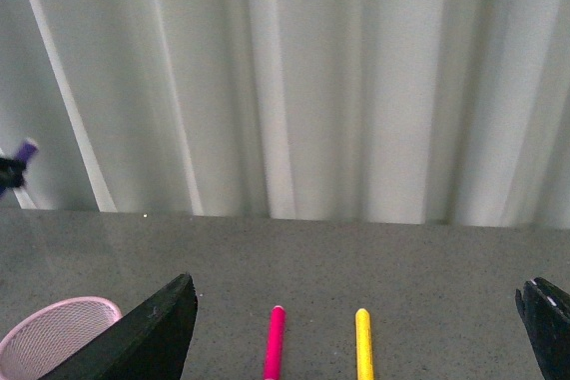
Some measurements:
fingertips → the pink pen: 14.9 inches
